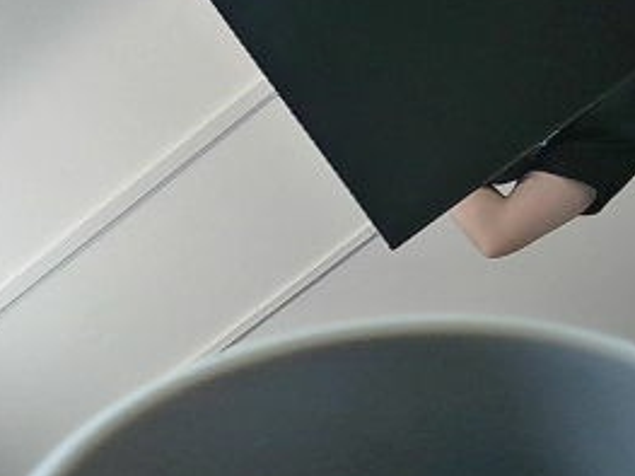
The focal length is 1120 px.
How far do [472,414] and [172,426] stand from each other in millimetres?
40

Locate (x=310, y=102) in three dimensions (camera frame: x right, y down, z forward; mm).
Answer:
(-5, -86, 715)

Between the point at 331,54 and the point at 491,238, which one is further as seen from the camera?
the point at 491,238

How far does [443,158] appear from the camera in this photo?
2.294 feet

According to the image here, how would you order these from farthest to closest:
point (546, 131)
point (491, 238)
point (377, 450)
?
1. point (491, 238)
2. point (546, 131)
3. point (377, 450)

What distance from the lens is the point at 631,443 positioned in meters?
0.14

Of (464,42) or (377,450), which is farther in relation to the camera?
(464,42)

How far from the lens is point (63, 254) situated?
2.74m

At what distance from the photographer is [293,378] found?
14.4 cm

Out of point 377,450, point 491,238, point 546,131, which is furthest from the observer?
point 491,238

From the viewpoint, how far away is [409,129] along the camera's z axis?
70.3cm

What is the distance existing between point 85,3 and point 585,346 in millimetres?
2576

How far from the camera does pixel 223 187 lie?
106.65 inches

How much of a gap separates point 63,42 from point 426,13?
6.720ft

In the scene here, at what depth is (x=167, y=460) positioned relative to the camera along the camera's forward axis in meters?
0.14

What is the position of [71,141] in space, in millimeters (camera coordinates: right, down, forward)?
(-586, -230, 2677)

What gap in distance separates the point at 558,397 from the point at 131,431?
0.177ft

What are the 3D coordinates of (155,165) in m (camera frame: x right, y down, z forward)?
(-0.386, -0.173, 2.680)

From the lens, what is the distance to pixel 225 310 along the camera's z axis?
279.5cm

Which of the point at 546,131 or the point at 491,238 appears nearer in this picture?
the point at 546,131

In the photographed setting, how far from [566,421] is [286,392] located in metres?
0.04

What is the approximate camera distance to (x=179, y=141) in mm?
2670

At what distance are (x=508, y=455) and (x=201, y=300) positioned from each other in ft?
8.73
